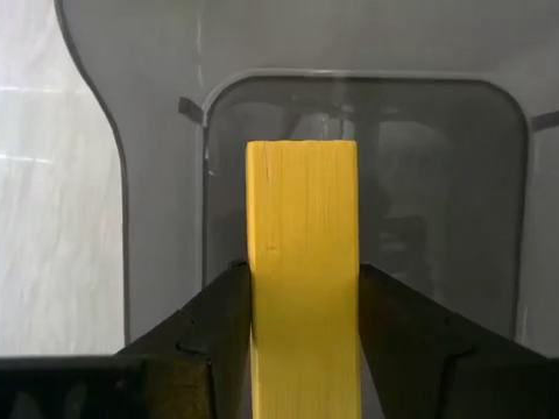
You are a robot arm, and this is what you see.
<question>From this vantage point, how far off is the yellow block at pixel [301, 233] (cm)?</question>
<answer>The yellow block at pixel [301, 233] sits about 9.6 cm away.</answer>
<question>please estimate depth for pixel [7, 147]
I need it in cm.</question>
<answer>Maybe 13.8 cm.</answer>
<question>What's the range from the camera to pixel [409, 128] (cm)?</question>
<answer>About 13.9 cm.</answer>
<question>How far into the scene is pixel [504, 295], counting from the camera (cm)?</question>
<answer>14.4 cm or so.</answer>
<question>How far does the camera sit from pixel [303, 184] (cm)?</question>
<answer>It's about 9.7 cm away.</answer>
<question>Looking at this photo, what's the depth of pixel [334, 38] (cm)?</question>
<answer>Approximately 13.8 cm.</answer>
